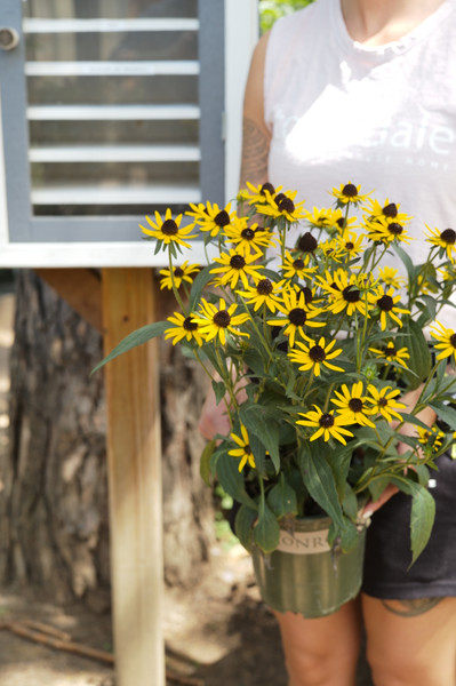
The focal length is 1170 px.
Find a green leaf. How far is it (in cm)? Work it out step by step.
Location: (320, 481)
Endpoints: (305, 446), (341, 528)
Apparent size = √((341 − 305)² + (528 − 446)²) = 90 px
Real size ≈ 12.7 cm
Depth = focal length × real size ÷ apparent size = 1170 × 12.7 ÷ 90 = 165.1 cm
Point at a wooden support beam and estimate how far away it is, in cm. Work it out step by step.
Location: (78, 290)
Endpoints: (36, 269), (101, 312)
Apparent size = √((101 − 36)² + (312 − 269)²) = 78 px
Real size ≈ 16.5 cm
Depth = focal length × real size ÷ apparent size = 1170 × 16.5 ÷ 78 = 247.5 cm
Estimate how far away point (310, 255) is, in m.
1.69
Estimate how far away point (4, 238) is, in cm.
223.5
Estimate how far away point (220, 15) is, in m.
2.15
